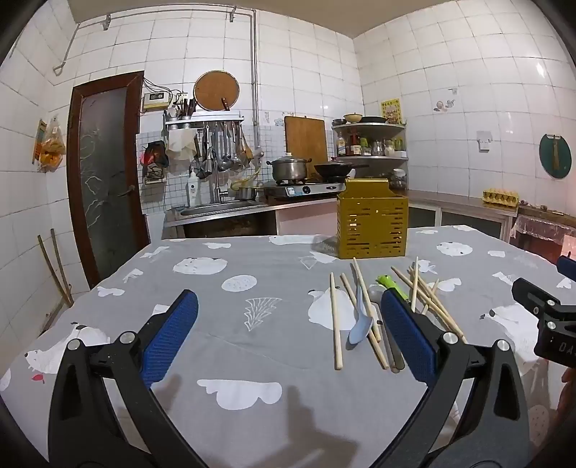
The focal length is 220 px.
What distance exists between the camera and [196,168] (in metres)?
1.475

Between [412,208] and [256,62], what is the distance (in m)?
1.752

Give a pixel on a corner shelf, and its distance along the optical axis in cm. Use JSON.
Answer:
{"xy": [371, 126], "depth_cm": 185.7}

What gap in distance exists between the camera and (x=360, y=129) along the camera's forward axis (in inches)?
77.42

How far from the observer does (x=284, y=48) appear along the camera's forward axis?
63.91 inches

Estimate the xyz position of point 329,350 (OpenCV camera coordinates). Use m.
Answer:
(0.045, 0.130, 0.211)

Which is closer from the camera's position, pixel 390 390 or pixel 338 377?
pixel 390 390

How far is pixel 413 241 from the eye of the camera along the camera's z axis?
1.688 feet

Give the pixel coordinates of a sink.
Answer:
[220,209]

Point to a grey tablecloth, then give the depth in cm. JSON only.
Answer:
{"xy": [234, 324], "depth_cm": 26.3}

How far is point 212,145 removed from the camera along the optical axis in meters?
1.497

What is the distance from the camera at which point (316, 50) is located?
178.7cm

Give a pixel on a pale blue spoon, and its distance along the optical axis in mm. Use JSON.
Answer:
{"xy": [360, 324], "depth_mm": 238}

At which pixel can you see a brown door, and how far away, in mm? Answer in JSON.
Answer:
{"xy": [104, 173], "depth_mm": 1184}

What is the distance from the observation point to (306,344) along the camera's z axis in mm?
224

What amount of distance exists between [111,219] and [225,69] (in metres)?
1.485

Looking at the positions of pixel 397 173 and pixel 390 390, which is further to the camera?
pixel 397 173

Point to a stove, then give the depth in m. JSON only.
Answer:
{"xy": [306, 189], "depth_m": 1.409}

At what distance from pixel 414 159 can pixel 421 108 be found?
0.530 meters

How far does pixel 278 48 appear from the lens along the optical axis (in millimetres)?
1598

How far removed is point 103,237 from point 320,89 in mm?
2354

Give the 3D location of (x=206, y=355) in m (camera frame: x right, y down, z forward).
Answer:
(-0.089, 0.138, 0.204)

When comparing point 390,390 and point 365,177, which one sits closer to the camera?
point 390,390
